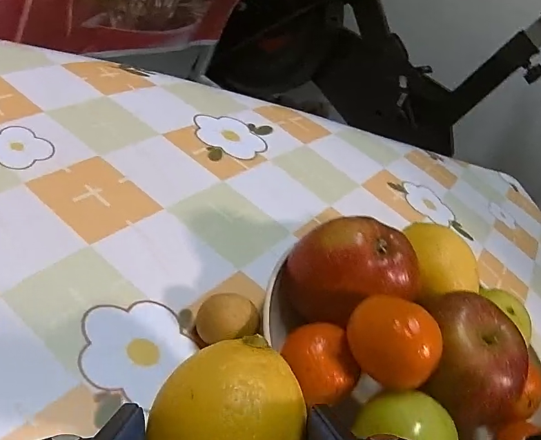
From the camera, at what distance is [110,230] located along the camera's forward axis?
9.83 inches

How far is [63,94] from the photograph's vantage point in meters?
0.325

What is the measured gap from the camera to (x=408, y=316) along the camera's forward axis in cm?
19.6

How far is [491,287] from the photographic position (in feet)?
1.232

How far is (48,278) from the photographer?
8.35 inches

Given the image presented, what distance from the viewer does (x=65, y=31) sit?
34.40 inches

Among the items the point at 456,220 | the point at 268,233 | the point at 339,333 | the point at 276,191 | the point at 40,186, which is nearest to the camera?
the point at 339,333

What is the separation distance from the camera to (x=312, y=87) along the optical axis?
1.375 m

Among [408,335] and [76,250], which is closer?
[408,335]

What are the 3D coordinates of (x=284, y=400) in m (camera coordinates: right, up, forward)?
(0.004, -0.051, 0.139)

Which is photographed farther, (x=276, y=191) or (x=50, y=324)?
(x=276, y=191)

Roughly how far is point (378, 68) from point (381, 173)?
857 millimetres

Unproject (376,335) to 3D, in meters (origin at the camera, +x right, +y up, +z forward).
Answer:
(0.042, -0.044, 0.195)

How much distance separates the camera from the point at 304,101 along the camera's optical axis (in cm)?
142.9

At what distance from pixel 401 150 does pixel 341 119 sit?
0.923 metres

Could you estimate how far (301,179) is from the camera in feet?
1.196

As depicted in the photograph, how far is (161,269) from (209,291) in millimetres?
26

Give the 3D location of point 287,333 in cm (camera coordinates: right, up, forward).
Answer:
(0.8, -5.0, 22.4)

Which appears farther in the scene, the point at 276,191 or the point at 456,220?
the point at 456,220

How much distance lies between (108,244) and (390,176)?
0.267 metres

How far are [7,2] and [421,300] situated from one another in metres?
0.797

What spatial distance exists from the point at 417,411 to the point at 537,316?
0.825 ft

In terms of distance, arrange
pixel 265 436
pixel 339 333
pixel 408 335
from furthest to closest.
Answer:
pixel 339 333
pixel 408 335
pixel 265 436
